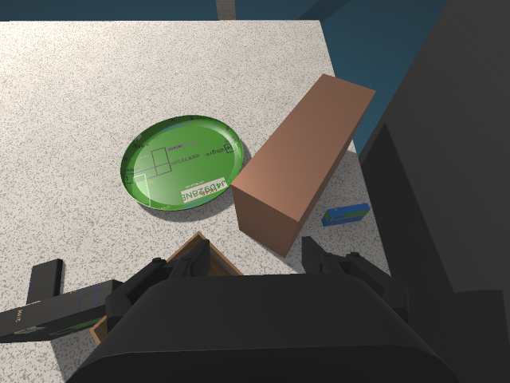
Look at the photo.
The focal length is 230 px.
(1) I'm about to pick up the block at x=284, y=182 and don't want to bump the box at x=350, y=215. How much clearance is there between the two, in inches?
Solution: 0.6
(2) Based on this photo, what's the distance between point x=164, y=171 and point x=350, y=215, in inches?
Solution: 10.5
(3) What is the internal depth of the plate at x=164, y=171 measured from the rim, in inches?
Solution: 0.5
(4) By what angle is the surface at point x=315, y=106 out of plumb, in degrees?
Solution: 90
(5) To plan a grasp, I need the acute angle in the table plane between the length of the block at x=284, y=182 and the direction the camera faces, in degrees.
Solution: 34
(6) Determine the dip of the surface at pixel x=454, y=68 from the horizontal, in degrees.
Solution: 90
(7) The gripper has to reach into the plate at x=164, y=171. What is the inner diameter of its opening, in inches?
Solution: 7.1
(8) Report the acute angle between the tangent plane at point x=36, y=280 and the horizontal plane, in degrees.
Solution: 0
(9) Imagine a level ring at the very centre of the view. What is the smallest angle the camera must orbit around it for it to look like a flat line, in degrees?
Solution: 59
